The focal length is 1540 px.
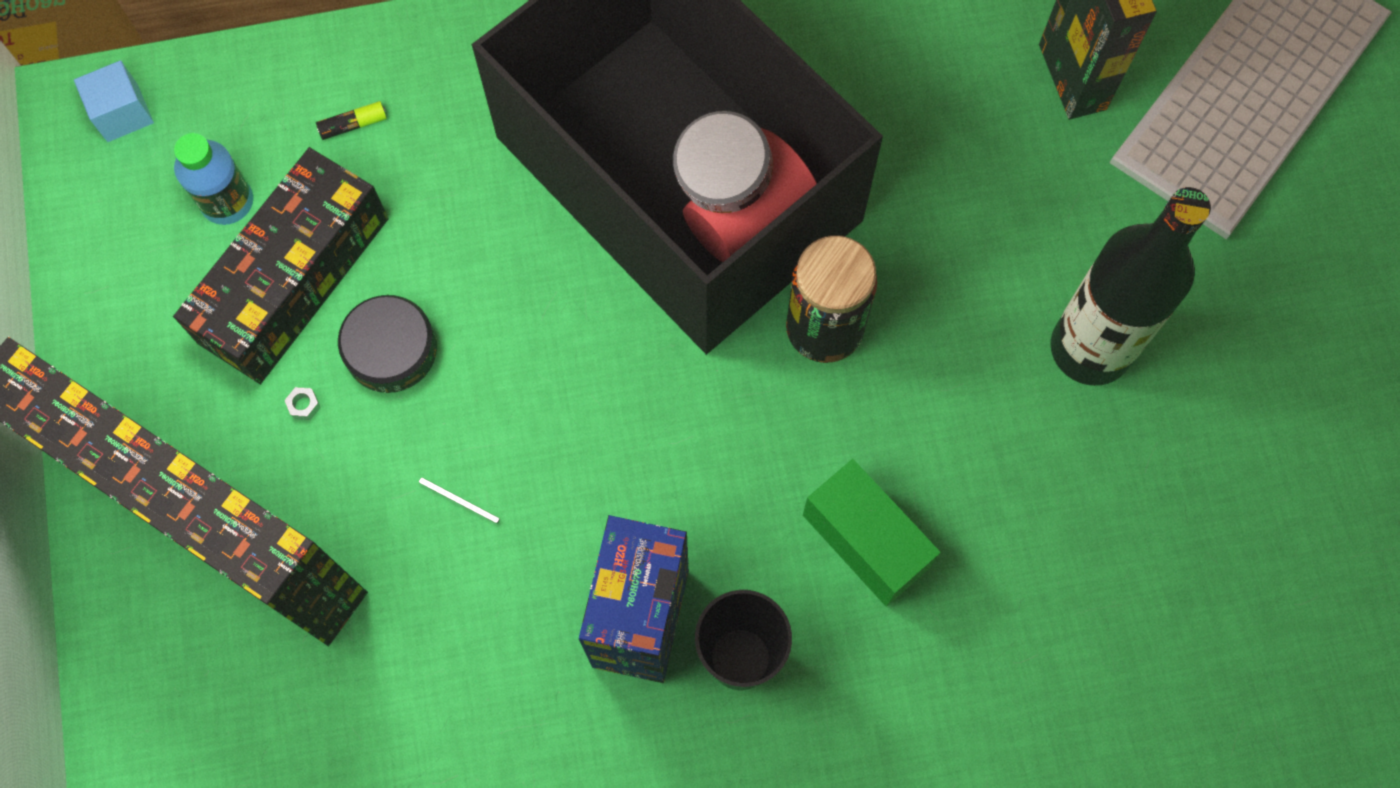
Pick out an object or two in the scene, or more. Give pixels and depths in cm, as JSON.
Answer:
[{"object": "block", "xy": [869, 532], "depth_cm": 129.2}, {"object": "cube", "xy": [113, 101], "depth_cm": 144.1}]

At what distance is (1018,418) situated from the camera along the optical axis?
4.562 ft

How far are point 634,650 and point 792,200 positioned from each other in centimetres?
44.3

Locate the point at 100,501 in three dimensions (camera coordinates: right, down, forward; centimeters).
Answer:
(-53.3, 9.6, 136.8)

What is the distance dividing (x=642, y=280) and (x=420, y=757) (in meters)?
0.463

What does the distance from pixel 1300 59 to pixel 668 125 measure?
2.017 ft

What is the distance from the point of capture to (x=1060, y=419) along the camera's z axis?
4.560 ft

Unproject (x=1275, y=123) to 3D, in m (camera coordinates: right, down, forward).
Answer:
(0.549, -0.258, 1.467)

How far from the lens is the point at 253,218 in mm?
1375

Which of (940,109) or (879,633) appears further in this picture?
(940,109)

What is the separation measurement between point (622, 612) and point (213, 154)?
22.41 inches

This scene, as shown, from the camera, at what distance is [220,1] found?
2052 mm

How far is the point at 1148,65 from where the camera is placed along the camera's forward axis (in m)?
1.503

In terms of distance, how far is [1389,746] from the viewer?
1.299m

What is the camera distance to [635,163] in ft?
4.816

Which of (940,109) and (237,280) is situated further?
(940,109)

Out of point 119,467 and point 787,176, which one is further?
point 787,176

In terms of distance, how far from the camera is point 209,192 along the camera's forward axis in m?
1.388
